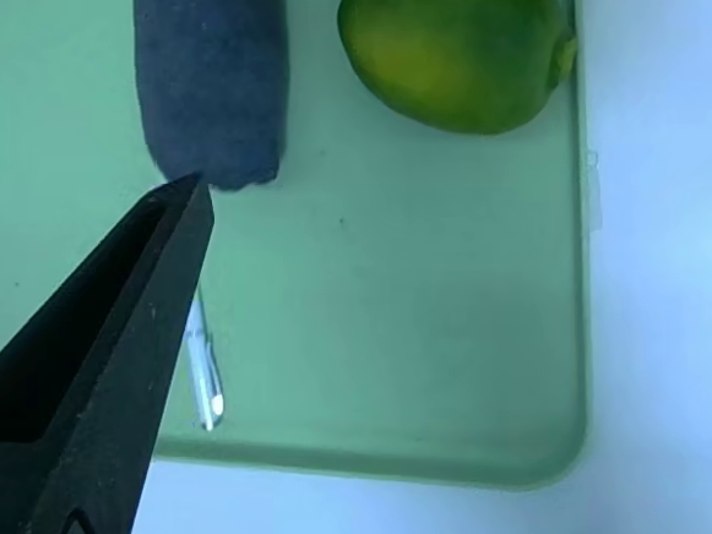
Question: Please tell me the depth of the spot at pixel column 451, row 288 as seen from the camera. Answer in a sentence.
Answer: Along the camera's viewing axis, the spot at pixel column 451, row 288 is 13.6in out.

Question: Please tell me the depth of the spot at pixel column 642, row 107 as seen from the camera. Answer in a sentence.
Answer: Along the camera's viewing axis, the spot at pixel column 642, row 107 is 12.3in out.

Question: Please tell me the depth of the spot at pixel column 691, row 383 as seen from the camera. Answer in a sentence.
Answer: Along the camera's viewing axis, the spot at pixel column 691, row 383 is 12.5in out.

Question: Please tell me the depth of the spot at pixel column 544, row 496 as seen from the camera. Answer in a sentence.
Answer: Along the camera's viewing axis, the spot at pixel column 544, row 496 is 13.7in out.

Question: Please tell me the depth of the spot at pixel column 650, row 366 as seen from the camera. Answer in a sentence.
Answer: Along the camera's viewing axis, the spot at pixel column 650, row 366 is 12.7in out.

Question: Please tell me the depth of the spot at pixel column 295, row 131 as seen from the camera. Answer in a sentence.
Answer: Along the camera's viewing axis, the spot at pixel column 295, row 131 is 14.2in out.

